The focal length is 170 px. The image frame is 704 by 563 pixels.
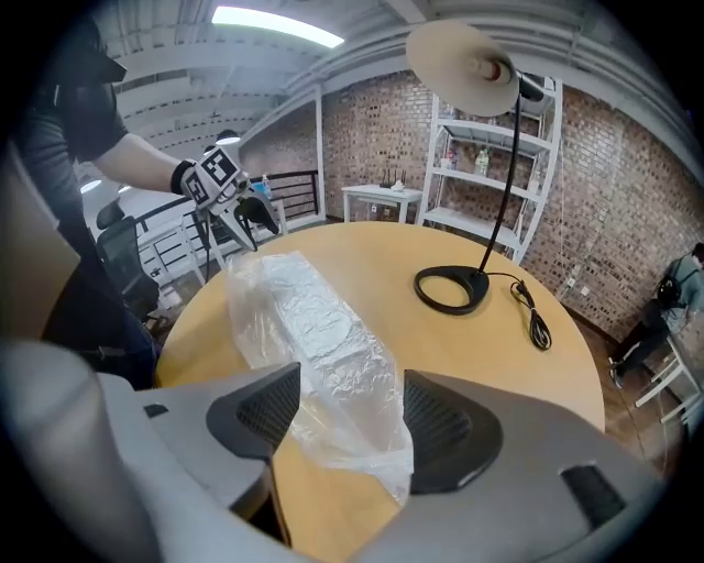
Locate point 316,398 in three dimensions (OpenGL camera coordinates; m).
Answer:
(-0.044, -0.139, -0.174)

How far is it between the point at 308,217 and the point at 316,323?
3176 mm

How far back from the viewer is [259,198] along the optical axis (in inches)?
11.58

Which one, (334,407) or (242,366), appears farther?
(242,366)

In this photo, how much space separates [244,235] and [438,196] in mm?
2153

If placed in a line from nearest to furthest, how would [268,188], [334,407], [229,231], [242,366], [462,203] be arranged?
[334,407]
[242,366]
[229,231]
[268,188]
[462,203]

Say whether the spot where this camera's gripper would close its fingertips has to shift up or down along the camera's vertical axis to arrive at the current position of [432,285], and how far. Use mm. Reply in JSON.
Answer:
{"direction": "up", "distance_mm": 47}

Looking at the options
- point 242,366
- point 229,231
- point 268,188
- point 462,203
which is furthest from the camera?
point 462,203

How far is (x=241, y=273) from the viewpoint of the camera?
39.0 cm

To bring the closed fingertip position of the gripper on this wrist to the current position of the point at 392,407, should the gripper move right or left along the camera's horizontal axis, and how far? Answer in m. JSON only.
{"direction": "right", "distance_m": 0.053}

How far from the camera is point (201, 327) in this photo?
24.9 centimetres

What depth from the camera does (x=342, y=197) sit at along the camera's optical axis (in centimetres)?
275.8

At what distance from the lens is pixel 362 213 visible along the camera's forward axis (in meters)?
2.691

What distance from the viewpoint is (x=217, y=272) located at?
5.583 ft

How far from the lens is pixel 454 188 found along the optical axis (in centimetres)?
160.7

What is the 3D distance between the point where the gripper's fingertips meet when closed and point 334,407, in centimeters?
11.1

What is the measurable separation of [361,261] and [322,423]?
357 millimetres

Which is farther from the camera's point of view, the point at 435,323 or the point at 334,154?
the point at 334,154

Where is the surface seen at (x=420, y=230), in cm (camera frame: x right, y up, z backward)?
(27.6, 21.4, -63.4)

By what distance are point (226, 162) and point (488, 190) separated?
220.5 cm

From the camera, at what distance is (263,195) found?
0.303 meters

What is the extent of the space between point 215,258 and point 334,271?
2.497m

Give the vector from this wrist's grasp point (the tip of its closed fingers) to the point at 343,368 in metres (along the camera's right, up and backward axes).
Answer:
(-0.005, -0.061, -0.099)

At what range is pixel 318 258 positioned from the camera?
44.3 cm

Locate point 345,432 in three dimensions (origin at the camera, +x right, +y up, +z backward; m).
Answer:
(-0.008, -0.163, -0.144)

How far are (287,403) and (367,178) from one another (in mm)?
2773

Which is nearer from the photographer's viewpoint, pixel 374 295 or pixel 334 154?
pixel 374 295
